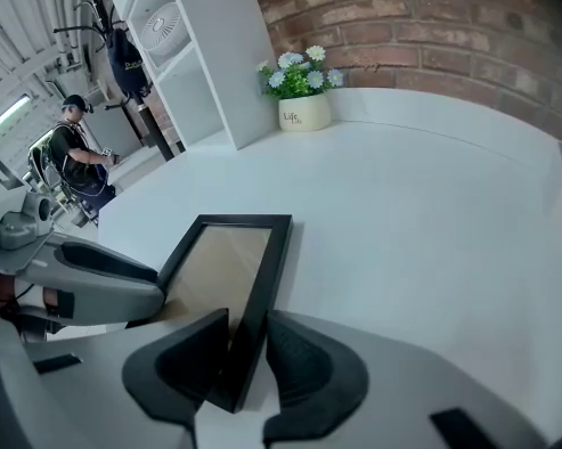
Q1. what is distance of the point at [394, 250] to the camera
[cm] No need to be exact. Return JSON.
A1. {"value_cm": 14}

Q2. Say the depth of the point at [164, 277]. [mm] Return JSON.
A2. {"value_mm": 132}

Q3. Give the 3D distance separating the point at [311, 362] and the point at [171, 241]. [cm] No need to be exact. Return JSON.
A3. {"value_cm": 20}

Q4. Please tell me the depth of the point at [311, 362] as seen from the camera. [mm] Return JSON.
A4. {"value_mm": 66}

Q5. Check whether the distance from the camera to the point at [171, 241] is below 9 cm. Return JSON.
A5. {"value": false}

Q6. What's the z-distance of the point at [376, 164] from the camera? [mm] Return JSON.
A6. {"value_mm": 230}

